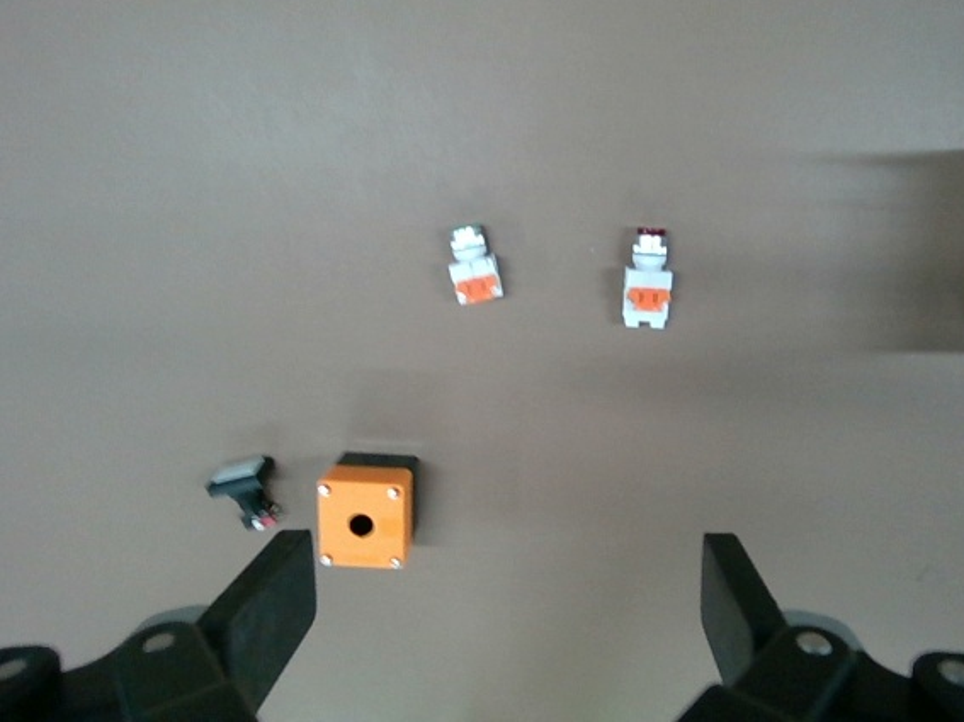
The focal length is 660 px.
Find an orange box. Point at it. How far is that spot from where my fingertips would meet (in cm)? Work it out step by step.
Where the fingertips would meet: pixel (508, 570), depth ≈ 16.4 cm
Orange box: pixel (368, 493), depth ≈ 54.8 cm
Ahead = object depth - fingertip depth = 54.8 - 16.4 = 38.4 cm
Right of the fingertips ≈ -14.1 cm
Down from the fingertips ≈ 8.1 cm
Distance = √(ahead² + right² + down²) = √(38.4² + (-14.1)² + 8.1²) = 41.7 cm
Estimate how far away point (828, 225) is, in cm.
56.1
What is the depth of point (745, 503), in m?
0.612
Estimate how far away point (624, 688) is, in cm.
65.2
